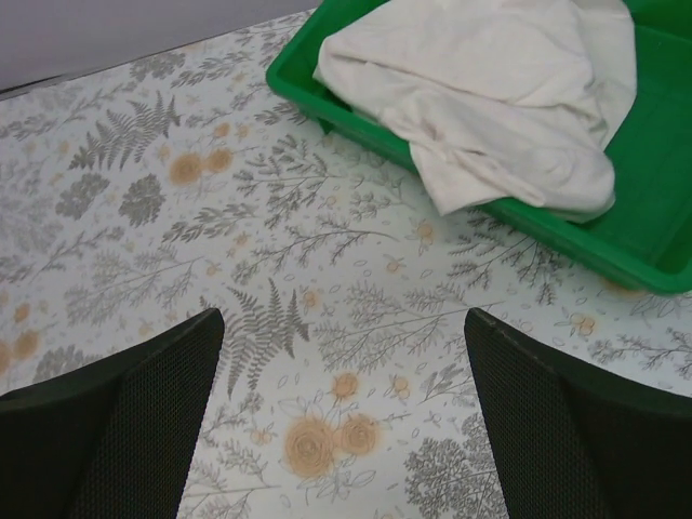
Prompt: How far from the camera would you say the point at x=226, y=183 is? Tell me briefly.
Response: From where the picture was taken, the point at x=226, y=183 is about 440mm away.

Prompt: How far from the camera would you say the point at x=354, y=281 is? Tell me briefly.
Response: From where the picture was taken, the point at x=354, y=281 is about 371mm away.

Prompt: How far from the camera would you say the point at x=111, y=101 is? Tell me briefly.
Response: From where the picture was taken, the point at x=111, y=101 is about 528mm away.

